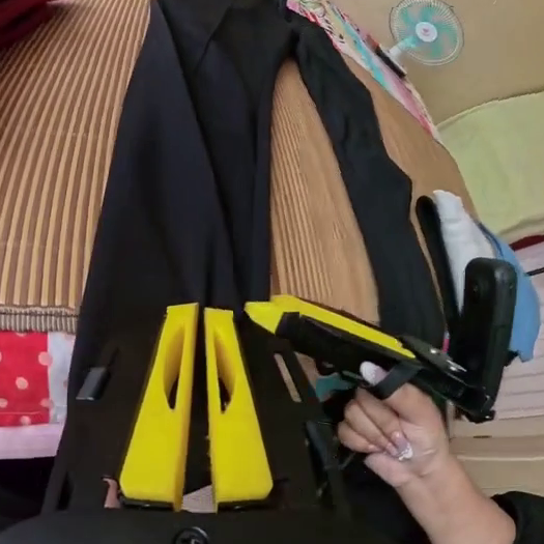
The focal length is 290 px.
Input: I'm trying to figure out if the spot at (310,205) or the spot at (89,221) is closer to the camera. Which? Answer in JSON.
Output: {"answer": "spot at (89,221)"}
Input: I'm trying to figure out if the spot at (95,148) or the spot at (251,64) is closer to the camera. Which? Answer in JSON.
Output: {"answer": "spot at (95,148)"}
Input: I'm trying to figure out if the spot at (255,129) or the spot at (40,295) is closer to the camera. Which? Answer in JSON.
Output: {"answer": "spot at (40,295)"}
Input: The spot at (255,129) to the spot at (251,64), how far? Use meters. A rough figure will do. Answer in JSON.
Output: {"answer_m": 0.14}
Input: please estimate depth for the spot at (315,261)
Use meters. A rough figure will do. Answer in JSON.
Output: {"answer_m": 0.31}
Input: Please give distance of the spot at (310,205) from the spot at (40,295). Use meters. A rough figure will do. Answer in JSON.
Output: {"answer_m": 0.28}
